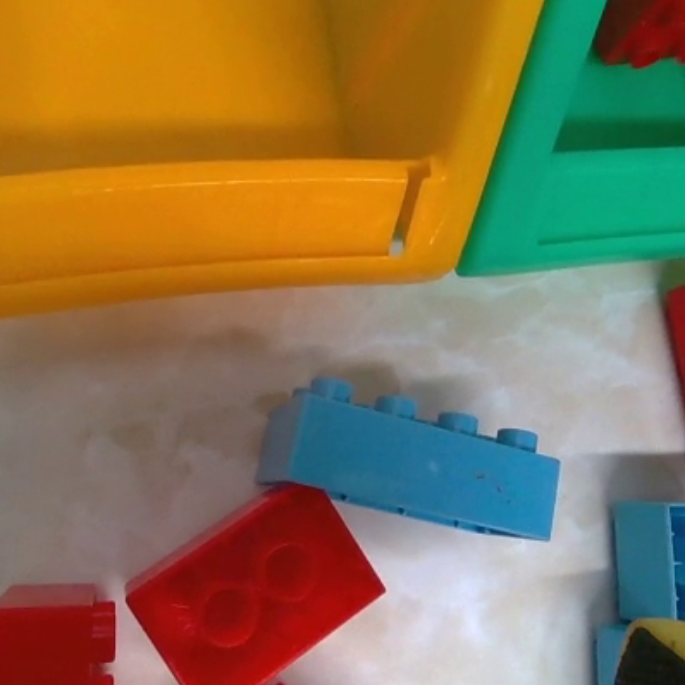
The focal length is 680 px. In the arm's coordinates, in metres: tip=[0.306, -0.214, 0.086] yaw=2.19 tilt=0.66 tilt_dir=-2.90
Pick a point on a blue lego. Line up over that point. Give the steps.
Blue lego: pixel (379, 456)
Going straight down, the gripper lands at: (214, 598)
Gap right in the image ≈ 0.033 m
Gap up in the image ≈ 0.031 m
Image right, in the arm's axes = (cos(yaw), sin(yaw)) = (cos(2.19), sin(2.19)) = (-0.580, 0.814)
Image up, in the arm's axes = (-sin(yaw), cos(yaw)) = (-0.814, -0.580)
Move = gap right * image right + gap up * image up = 0.033 * (-0.580, 0.814) + 0.031 * (-0.814, -0.580) = (-0.044, 0.009) m
Goal = tip + move = (0.306, -0.214) + (-0.044, 0.009) = (0.262, -0.205) m
Length of the move = sqrt((-0.044)^2 + 0.009^2) = 0.045 m
Already lined up (within 0.02 m)? 0.045 >= 0.02, so no
